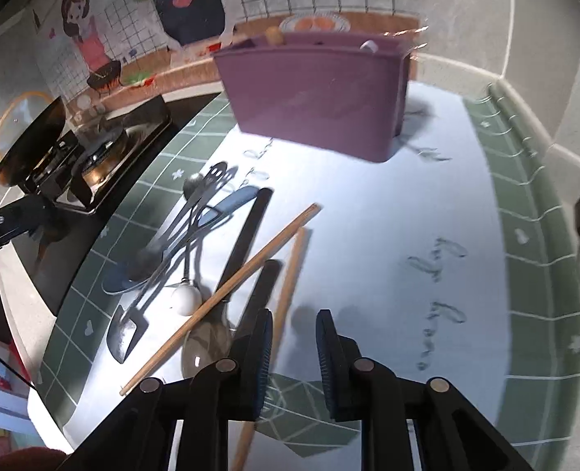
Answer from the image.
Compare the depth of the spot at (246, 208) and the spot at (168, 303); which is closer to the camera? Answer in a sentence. The nearer to the camera, of the spot at (246, 208) and the spot at (168, 303), is the spot at (168, 303).
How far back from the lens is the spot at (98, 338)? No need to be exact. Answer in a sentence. From the lens, the spot at (98, 338) is about 16 cm away.
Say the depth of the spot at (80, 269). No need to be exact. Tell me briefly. The depth of the spot at (80, 269) is 21 cm.
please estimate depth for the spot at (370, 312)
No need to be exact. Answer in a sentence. The camera sees the spot at (370, 312) at a depth of 14 cm.
